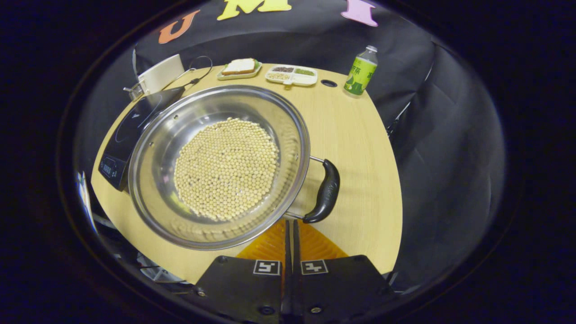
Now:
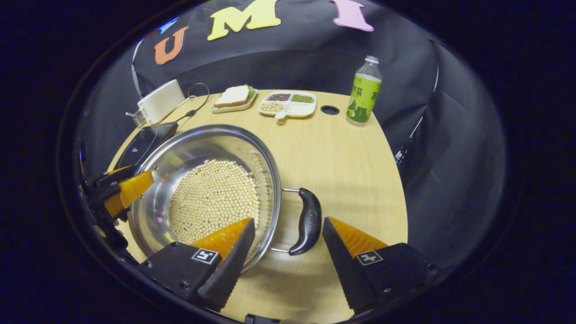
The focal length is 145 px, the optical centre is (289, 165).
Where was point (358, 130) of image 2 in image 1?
[354, 101]
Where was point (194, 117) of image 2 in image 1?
[198, 84]
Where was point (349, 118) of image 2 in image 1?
[346, 90]
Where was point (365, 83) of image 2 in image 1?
[363, 65]
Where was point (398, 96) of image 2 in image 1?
[390, 81]
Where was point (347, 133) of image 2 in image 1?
[344, 102]
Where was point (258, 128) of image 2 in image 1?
hidden
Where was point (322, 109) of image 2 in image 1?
[322, 82]
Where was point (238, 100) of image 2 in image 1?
[245, 69]
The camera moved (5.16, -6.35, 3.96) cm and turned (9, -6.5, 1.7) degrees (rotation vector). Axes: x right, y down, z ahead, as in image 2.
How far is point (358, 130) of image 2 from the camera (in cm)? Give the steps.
Same point in image 1: (354, 101)
Lens distortion: too large to triangulate
Estimated depth ≈ 31.5 cm
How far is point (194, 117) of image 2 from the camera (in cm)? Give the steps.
Same point in image 1: (198, 84)
Lens distortion: too large to triangulate
Estimated depth ≈ 41.1 cm
